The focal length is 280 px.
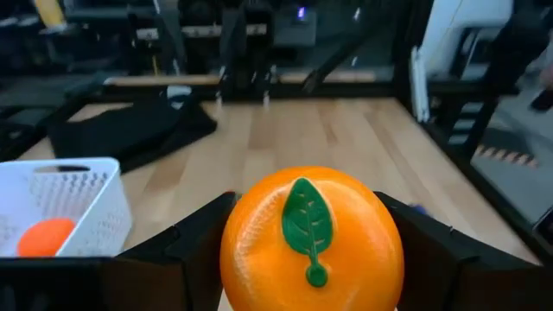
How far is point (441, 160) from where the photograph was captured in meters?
0.456

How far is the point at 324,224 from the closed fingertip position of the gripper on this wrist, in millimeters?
40

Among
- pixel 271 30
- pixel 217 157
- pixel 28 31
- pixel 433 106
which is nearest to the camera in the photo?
pixel 271 30

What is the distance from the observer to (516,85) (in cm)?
64.3

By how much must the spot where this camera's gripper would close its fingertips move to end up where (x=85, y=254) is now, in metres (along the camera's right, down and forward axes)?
(-0.181, 0.066, 0.134)

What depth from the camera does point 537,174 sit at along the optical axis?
178.3cm

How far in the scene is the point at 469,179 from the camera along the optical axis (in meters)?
0.415

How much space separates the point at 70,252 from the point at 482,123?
0.833m

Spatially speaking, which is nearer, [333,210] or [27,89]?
[333,210]

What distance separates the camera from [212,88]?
67.0cm

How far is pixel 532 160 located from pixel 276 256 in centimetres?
254.2

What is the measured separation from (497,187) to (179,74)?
2.965ft

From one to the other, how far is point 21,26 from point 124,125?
173.8cm

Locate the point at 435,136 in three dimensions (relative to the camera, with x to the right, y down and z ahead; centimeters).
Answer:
(28.7, -4.1, 50.9)

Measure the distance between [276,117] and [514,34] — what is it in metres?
0.549

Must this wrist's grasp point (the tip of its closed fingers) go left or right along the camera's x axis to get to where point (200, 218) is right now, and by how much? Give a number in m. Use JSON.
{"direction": "left", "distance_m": 0.032}

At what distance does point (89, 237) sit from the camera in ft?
0.824

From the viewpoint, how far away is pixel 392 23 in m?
0.614

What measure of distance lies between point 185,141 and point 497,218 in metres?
0.472

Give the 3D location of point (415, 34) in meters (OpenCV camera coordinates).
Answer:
(0.280, -0.254, 0.572)

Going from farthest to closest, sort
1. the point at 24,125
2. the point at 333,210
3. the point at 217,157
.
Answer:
the point at 24,125 > the point at 217,157 > the point at 333,210

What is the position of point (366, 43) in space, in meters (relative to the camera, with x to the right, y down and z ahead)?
(0.206, -0.270, 0.655)

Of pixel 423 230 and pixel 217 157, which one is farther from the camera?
pixel 217 157

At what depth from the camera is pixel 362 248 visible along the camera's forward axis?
0.068 metres

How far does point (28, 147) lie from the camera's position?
483 millimetres

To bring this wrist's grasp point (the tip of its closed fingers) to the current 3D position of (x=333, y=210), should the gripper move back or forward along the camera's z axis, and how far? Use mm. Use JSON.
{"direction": "back", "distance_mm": 38}

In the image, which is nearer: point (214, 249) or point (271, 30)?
point (214, 249)
